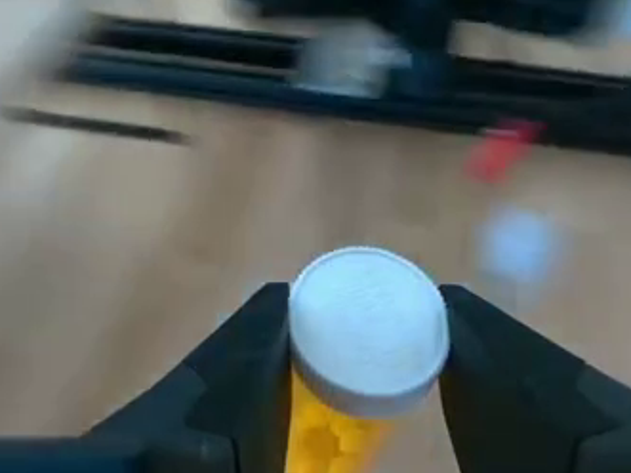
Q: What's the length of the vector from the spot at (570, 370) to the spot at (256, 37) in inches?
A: 18.4 inches
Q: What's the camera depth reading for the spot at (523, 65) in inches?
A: 18.5 inches
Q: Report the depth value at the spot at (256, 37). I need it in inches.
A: 19.6 inches
